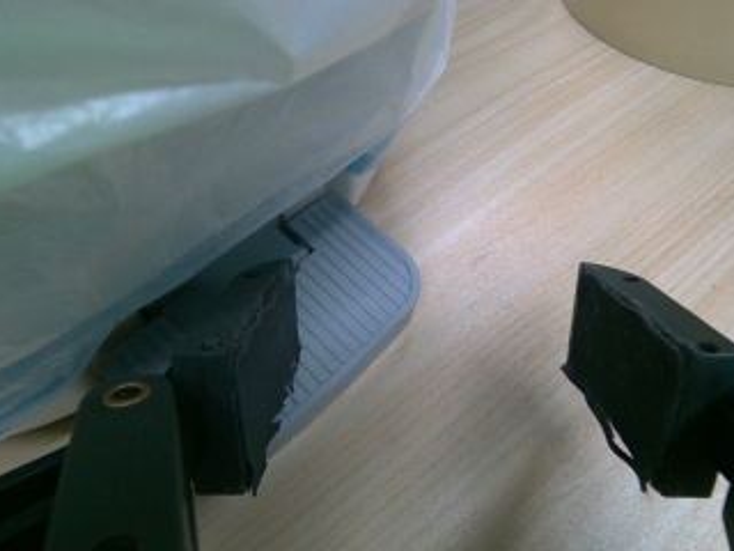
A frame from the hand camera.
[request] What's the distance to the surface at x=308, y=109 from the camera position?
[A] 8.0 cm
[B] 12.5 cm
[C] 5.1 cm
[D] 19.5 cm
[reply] [A] 8.0 cm
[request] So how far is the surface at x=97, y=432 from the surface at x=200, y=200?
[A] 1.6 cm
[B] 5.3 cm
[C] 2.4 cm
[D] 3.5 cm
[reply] [D] 3.5 cm
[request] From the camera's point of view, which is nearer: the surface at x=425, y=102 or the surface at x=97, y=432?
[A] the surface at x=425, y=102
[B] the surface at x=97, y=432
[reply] [B] the surface at x=97, y=432
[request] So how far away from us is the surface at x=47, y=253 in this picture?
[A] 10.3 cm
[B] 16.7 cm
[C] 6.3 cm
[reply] [C] 6.3 cm
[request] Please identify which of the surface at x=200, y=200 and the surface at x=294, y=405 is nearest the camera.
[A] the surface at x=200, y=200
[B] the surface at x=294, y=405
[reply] [A] the surface at x=200, y=200
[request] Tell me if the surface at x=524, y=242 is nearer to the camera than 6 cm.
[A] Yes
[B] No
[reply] [B] No
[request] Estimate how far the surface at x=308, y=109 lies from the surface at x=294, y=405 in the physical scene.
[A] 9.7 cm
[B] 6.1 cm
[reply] [B] 6.1 cm
